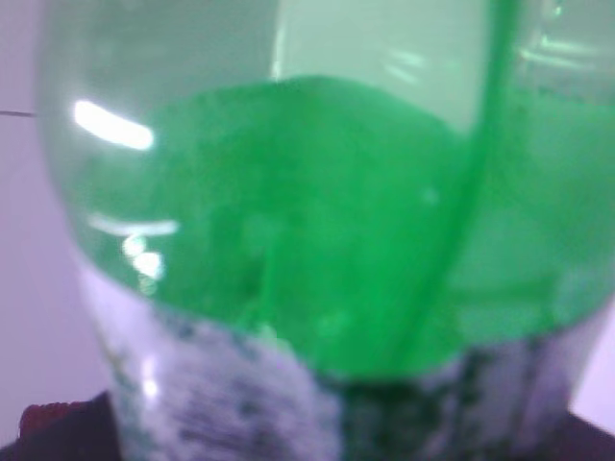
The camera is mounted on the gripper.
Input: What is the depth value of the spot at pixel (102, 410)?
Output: roughly 74 millimetres
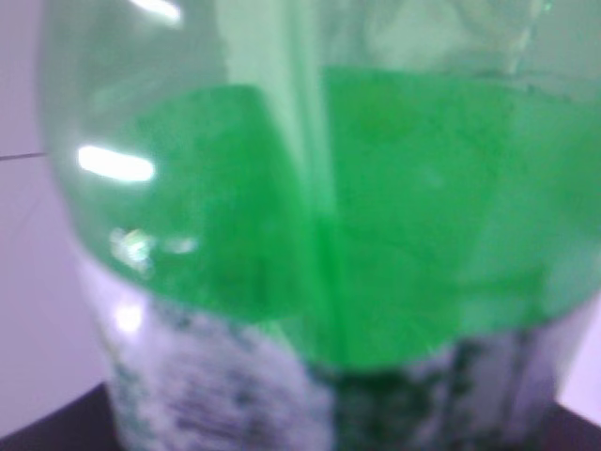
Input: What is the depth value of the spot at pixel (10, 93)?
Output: roughly 356 millimetres
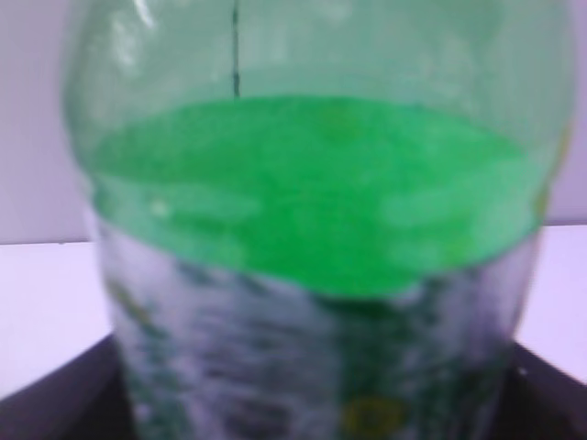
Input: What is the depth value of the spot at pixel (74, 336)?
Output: roughly 208 millimetres
